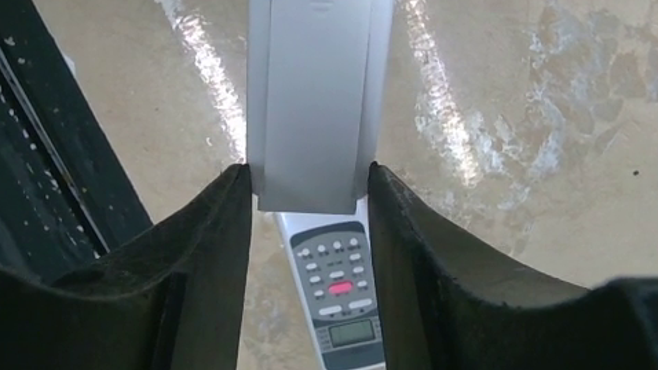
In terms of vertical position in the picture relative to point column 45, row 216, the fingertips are further up.
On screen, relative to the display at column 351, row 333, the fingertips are higher.
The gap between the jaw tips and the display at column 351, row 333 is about 22.6 cm.
